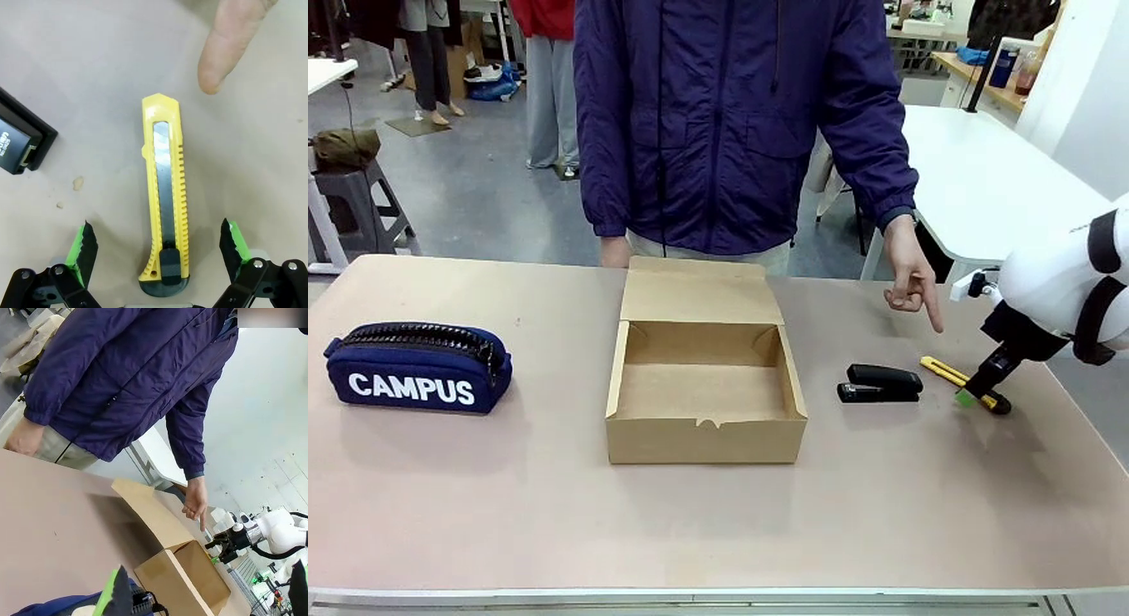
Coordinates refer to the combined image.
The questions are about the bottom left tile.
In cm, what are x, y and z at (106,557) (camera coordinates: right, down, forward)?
(-9.5, 18.0, 55.2)

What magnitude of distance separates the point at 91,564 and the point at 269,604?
1.858 m

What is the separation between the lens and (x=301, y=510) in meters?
3.147

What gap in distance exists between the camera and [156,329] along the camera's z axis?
614 mm

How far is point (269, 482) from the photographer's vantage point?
131.57 inches

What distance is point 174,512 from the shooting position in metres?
1.119

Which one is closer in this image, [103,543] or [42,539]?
[42,539]

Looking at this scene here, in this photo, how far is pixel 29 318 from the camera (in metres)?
3.590

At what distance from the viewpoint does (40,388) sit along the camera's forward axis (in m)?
0.540

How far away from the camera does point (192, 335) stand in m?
0.668

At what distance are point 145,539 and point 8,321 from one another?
332.4cm

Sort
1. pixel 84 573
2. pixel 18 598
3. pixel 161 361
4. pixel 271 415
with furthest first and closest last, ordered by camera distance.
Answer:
pixel 271 415, pixel 161 361, pixel 84 573, pixel 18 598

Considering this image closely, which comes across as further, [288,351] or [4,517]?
[288,351]

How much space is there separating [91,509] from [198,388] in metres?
0.507

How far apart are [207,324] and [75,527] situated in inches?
21.47

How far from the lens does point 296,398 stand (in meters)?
3.366

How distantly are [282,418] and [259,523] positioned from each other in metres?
2.764

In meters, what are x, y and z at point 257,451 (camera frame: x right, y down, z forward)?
(1.224, -0.138, 3.455)

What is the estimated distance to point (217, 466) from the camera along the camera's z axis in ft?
11.845

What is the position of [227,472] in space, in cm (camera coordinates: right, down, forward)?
(88.5, 12.7, 354.6)

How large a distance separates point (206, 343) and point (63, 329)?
35.7cm

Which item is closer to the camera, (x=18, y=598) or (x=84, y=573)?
(x=18, y=598)

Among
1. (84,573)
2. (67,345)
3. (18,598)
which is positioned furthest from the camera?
(67,345)
